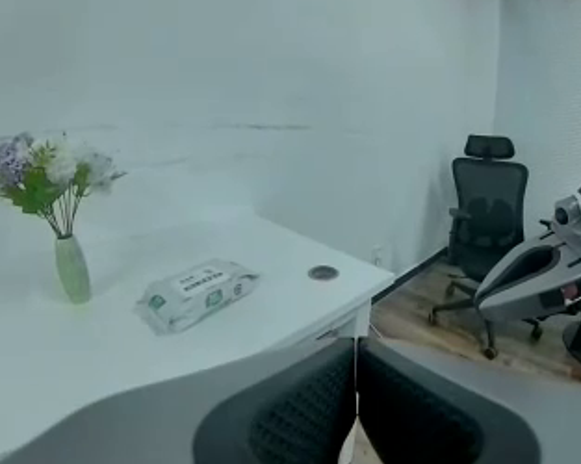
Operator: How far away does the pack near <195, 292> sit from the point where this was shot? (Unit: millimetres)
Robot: Approx. 521 millimetres
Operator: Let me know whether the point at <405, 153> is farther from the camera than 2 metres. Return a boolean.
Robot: False
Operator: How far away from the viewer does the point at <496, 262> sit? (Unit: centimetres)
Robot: Approx. 140.4 centimetres
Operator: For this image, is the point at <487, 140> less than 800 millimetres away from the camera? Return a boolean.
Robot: False
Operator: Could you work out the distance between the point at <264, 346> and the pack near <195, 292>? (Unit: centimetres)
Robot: Approx. 16.3 centimetres
